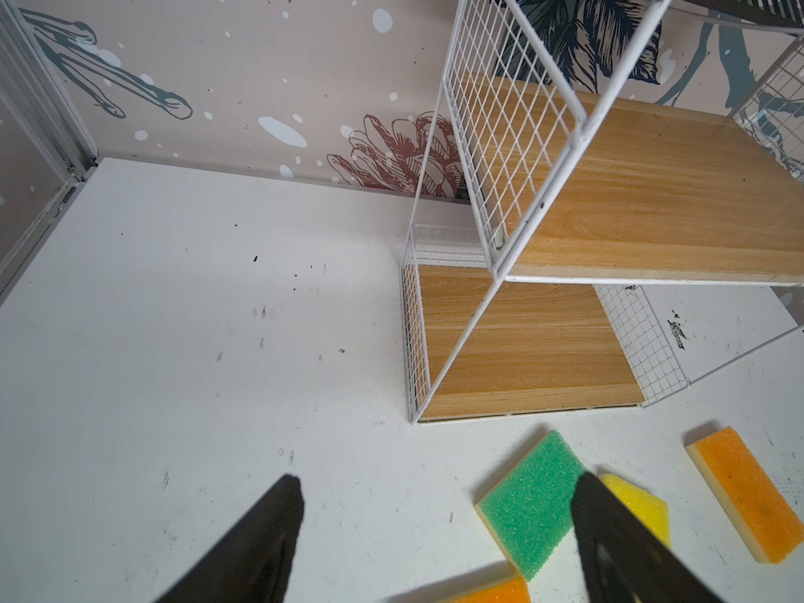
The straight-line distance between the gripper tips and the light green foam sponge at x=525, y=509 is 281 millimetres.
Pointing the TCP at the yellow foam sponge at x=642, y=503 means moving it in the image down.
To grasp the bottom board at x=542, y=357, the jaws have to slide right.
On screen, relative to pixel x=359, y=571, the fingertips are higher.
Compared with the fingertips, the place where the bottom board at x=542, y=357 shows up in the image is higher.
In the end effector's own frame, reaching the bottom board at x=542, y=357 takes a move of 139 millimetres right, 170 millimetres down and 285 millimetres forward.
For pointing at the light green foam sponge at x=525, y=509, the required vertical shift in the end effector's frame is down.
